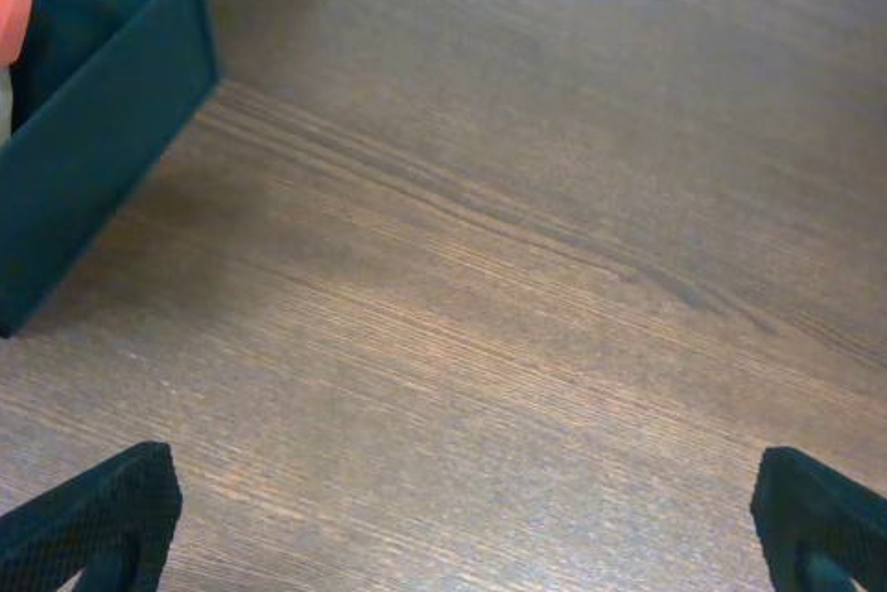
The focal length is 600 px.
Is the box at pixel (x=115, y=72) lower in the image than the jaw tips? No.
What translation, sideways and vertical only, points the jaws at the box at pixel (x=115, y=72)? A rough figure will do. 158 mm left, 36 mm up.
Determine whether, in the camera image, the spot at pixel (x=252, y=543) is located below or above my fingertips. Below.
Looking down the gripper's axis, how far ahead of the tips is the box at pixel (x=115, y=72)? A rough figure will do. Approx. 204 mm.
